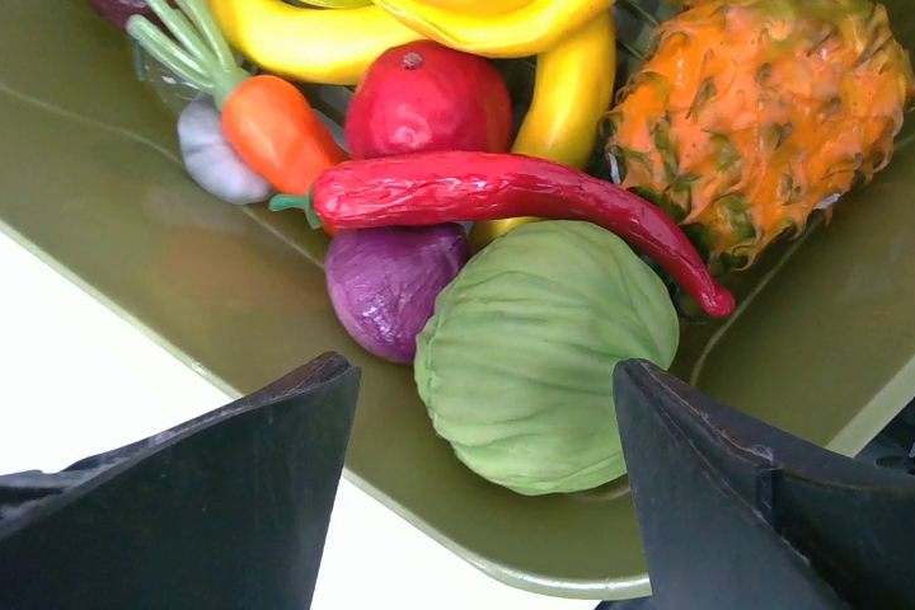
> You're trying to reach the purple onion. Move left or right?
Left.
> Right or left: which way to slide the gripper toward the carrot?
Left.
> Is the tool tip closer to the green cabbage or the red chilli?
The green cabbage.
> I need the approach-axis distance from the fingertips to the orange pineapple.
About 75mm.
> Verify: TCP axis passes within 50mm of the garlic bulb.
No.
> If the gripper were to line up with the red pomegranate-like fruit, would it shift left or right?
Left.
